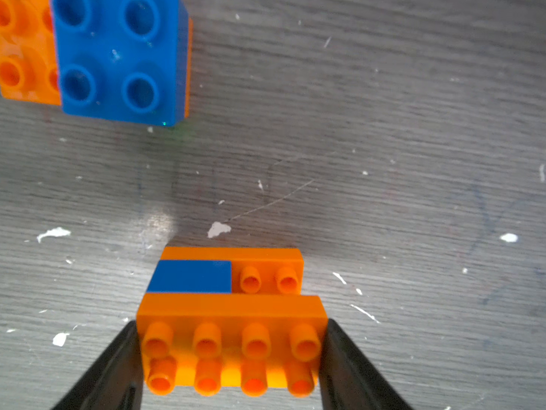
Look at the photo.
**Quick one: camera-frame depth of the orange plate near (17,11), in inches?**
2.9 in

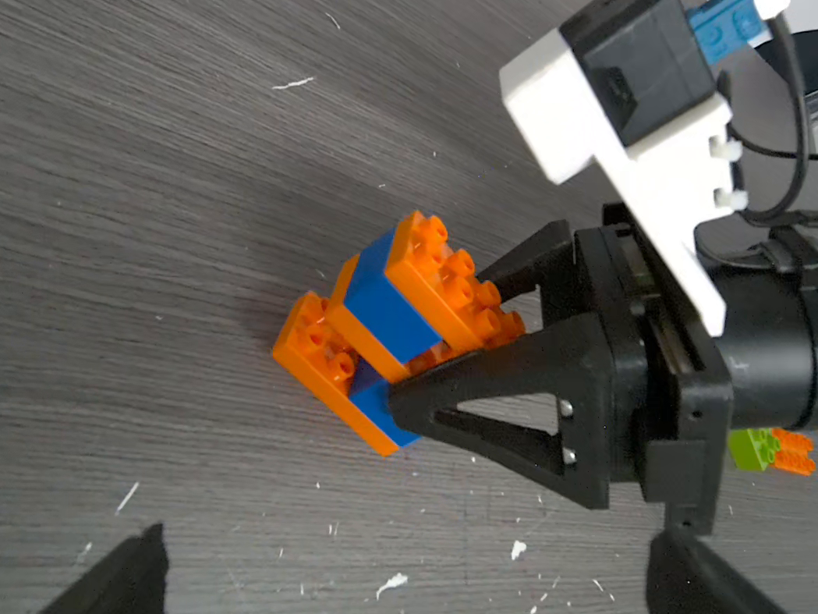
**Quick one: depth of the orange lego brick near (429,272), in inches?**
6.7 in

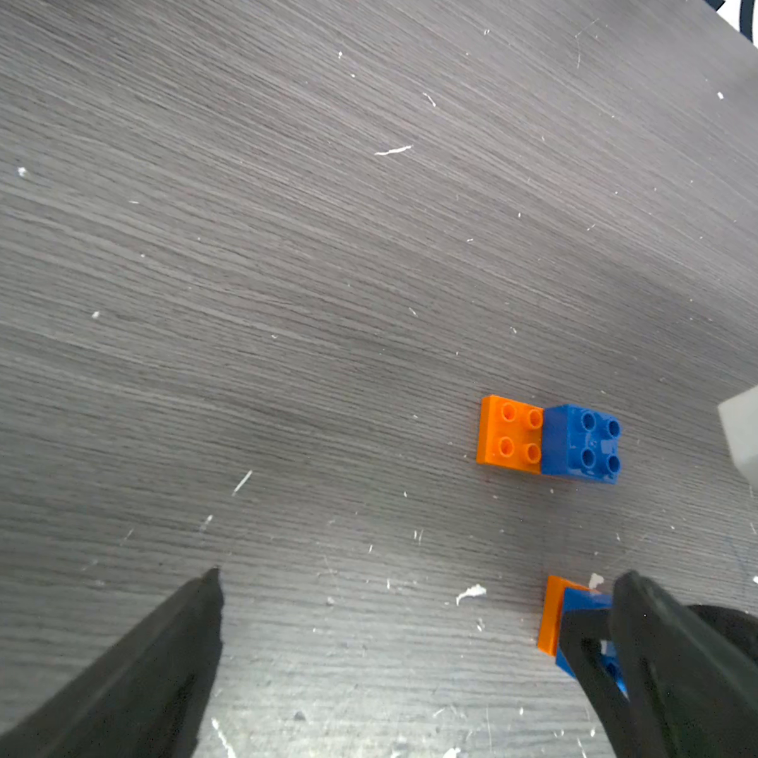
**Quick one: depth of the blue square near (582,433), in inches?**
8.1 in

